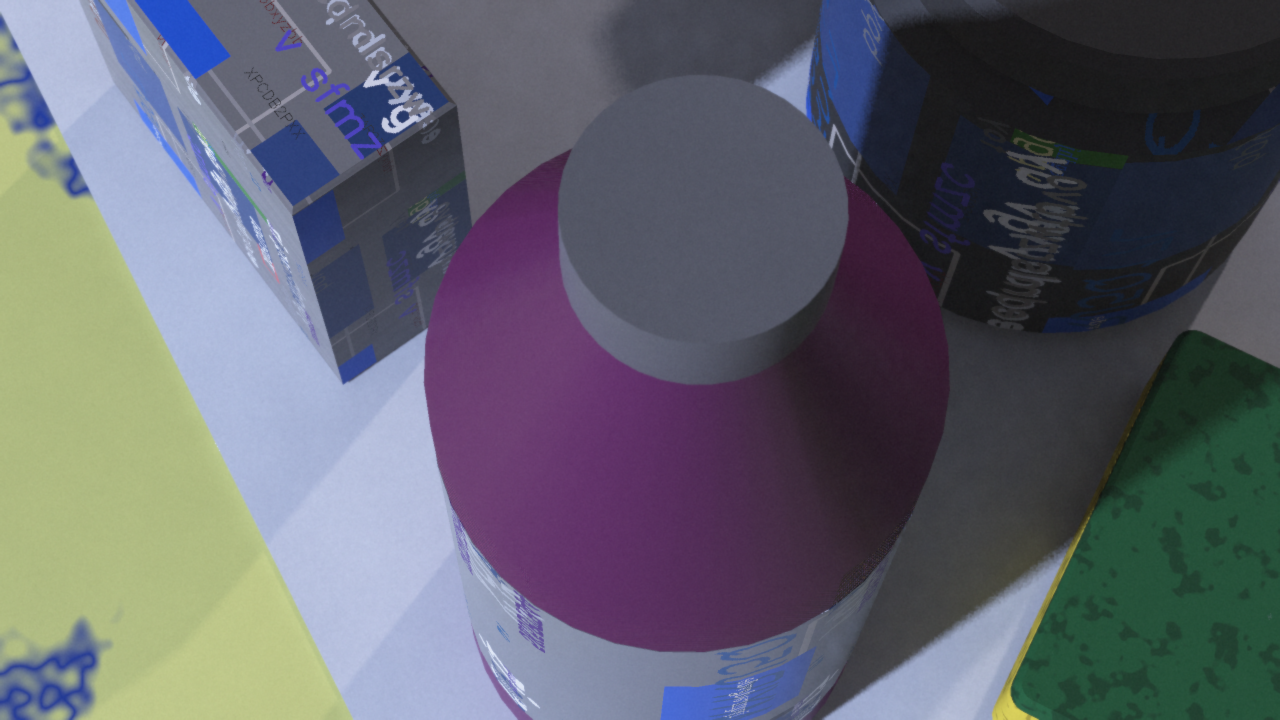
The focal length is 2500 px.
What is the true 3D distance from the bottle near [681, 412] to pixel [1153, 140]? -> 11.0 cm.
Tell me the distance between the camera and pixel [1153, 140]. -> 35.1 cm.
ok so the bottle near [681, 412] and pixel [1127, 640], which one is further away from the camera in this shot -> Pixel [1127, 640].
How long would a straight line from pixel [1127, 640] to pixel [768, 183] be? -> 15.2 cm.
